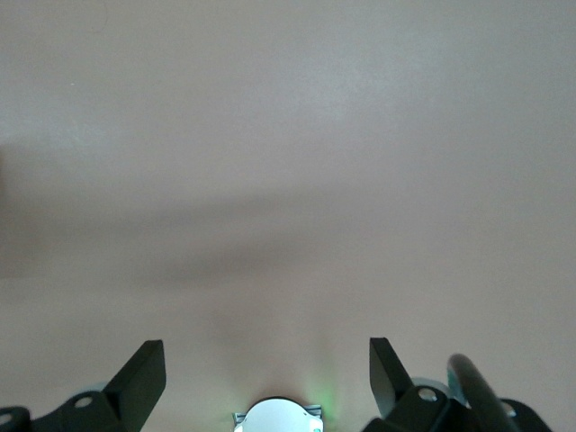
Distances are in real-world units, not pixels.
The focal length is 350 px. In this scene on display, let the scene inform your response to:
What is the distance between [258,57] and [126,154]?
0.288 m

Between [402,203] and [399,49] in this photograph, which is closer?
[399,49]

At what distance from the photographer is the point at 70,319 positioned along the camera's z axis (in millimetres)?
702

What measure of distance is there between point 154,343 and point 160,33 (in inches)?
22.32

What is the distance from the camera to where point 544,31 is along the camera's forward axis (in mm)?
548

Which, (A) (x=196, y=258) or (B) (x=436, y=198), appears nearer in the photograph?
(B) (x=436, y=198)

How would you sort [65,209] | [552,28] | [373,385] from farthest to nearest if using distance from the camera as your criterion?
[65,209], [552,28], [373,385]

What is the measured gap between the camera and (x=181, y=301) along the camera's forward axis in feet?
2.243

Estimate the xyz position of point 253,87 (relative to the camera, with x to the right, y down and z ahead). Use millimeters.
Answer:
(-62, -218, 583)

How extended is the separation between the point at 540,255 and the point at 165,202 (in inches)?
27.39

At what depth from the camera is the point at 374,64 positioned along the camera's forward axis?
0.568 meters

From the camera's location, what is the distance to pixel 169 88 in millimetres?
588

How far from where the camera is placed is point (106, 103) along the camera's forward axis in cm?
59.7

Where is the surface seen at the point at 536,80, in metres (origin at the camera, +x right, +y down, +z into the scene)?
(0.404, -0.224, 0.565)

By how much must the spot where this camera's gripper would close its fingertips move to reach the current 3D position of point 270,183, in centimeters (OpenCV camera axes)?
(-2.4, -12.1, 45.7)

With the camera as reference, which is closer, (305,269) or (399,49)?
(399,49)

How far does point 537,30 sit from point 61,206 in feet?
2.855

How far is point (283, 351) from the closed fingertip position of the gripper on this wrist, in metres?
0.578

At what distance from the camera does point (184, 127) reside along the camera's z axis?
603 millimetres

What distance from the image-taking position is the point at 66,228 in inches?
25.78

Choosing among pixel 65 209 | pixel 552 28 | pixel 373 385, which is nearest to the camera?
pixel 373 385

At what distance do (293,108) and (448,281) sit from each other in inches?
16.80

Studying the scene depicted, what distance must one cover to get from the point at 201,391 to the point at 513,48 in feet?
2.823

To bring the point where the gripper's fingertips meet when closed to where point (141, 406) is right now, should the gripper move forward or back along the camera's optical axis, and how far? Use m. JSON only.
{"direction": "back", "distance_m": 0.037}

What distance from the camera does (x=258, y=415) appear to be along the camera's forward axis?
701 millimetres

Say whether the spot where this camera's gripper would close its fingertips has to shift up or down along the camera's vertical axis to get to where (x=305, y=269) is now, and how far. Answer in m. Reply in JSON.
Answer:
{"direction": "down", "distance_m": 0.038}

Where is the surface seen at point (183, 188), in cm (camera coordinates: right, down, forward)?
(-19.4, -5.2, 62.9)
